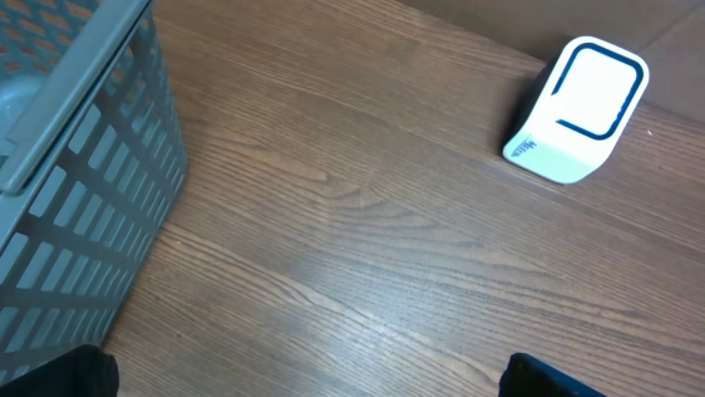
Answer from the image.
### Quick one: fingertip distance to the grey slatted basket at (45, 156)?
5.4 inches

